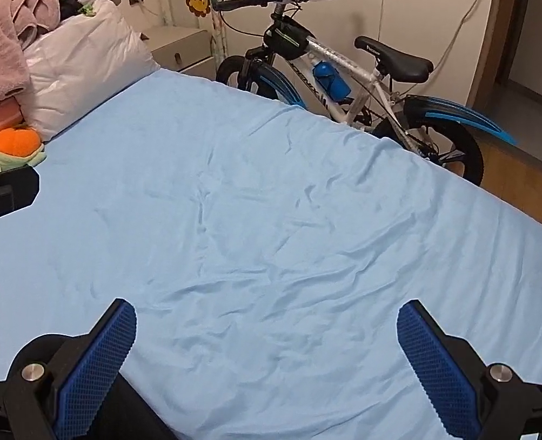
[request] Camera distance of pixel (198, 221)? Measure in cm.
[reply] 57.5 centimeters
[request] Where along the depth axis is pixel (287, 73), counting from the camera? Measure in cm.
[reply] 119.7 centimeters
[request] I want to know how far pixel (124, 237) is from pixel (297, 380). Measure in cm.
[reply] 37.8 centimeters
